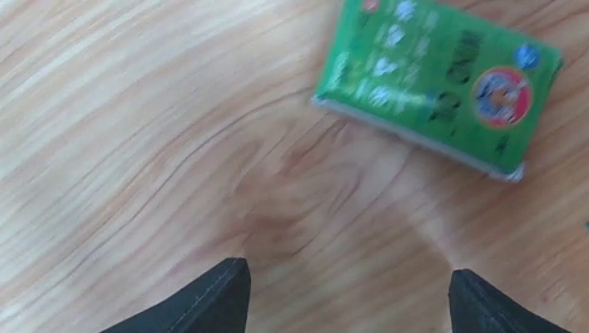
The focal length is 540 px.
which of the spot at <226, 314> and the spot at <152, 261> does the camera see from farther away spot at <152, 261>
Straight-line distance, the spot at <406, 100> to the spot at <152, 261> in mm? 85
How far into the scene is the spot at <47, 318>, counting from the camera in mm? 158
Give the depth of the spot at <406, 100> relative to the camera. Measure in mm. 135
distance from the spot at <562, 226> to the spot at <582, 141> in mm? 26
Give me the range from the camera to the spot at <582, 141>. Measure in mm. 150
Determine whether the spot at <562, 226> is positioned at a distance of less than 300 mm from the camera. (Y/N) Y
